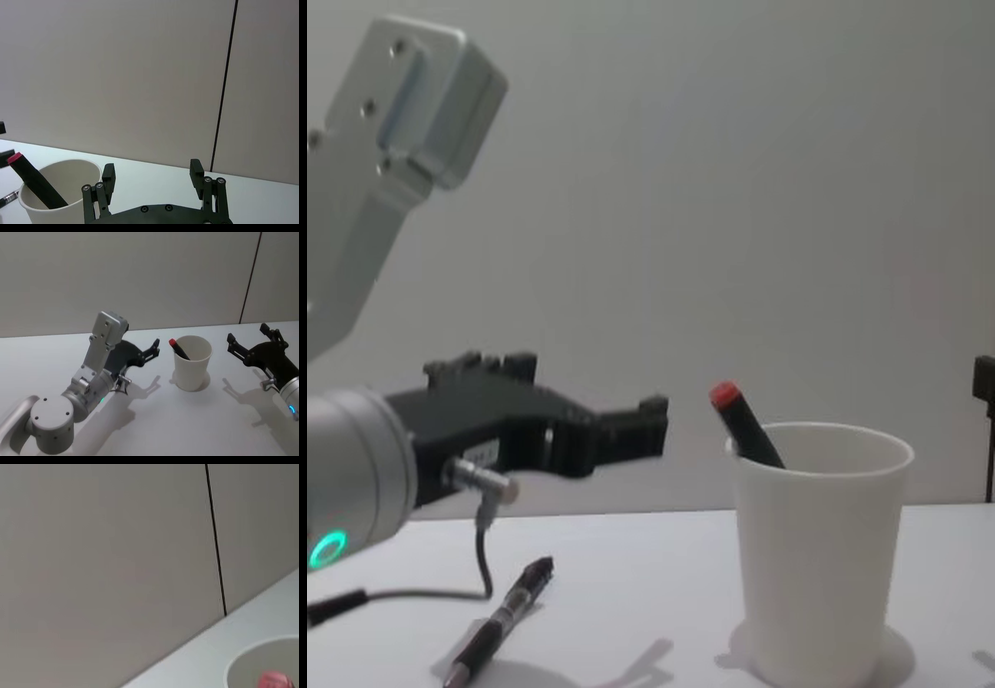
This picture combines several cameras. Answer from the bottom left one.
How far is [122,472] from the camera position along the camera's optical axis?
1.208 feet

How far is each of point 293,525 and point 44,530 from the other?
40.2cm

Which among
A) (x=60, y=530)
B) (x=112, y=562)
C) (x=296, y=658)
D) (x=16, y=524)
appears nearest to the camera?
(x=296, y=658)

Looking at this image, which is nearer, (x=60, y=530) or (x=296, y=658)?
(x=296, y=658)

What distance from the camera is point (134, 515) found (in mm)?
387

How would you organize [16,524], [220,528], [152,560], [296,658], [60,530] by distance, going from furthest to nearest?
[220,528] → [152,560] → [60,530] → [16,524] → [296,658]

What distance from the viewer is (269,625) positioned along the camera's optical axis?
0.49 m

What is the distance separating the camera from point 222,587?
1.648 feet

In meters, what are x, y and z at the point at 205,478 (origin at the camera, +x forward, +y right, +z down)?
(0.447, 0.062, -0.109)

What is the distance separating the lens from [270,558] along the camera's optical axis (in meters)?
0.56

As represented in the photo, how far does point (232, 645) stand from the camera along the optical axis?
0.45 metres

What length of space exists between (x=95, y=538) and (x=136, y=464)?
85mm

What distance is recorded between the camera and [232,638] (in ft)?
1.52

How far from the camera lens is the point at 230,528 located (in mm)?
490

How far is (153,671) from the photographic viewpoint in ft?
1.39

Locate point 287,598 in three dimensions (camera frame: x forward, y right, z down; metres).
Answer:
(0.542, 0.187, 0.032)

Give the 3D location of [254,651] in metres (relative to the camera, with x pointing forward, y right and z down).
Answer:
(0.243, 0.066, 0.048)

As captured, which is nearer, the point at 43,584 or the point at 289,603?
the point at 43,584

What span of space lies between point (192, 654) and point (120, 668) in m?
0.09

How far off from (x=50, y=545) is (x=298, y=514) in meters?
0.41

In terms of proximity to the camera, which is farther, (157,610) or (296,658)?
(157,610)

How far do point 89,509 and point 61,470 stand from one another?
0.142 ft

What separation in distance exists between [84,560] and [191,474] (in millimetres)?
162
